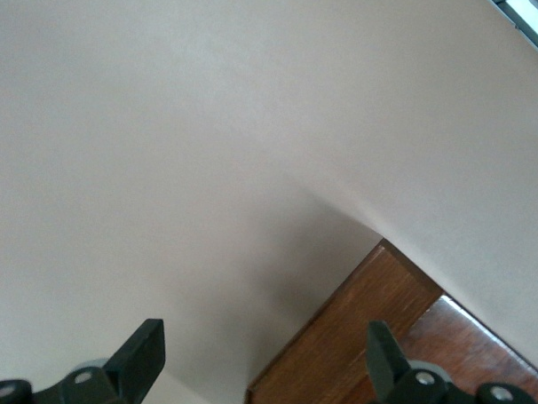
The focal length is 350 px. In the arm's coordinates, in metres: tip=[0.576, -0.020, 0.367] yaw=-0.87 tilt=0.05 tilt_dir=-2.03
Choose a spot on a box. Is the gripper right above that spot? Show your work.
Box: pixel (333, 346)
Going straight down, the gripper lands at: (275, 215)
Gap right in the image ≈ 0.074 m
Gap up in the image ≈ -0.156 m
Image right, in the arm's axes = (cos(yaw), sin(yaw)) = (cos(-0.87), sin(-0.87)) = (0.645, -0.764)
Image up, in the arm's axes = (-sin(yaw), cos(yaw)) = (0.764, 0.645)
Move = gap right × image right + gap up × image up = 0.074 × (0.645, -0.764) + (-0.156) × (0.764, 0.645) = (-0.071, -0.157) m
Goal = tip + move = (0.576, -0.020) + (-0.071, -0.157) = (0.505, -0.177) m
Distance to move = √((-0.071)² + (-0.157)²) = 0.172 m
Lined up (within 0.02 m)? 0.172 ≥ 0.02, so no
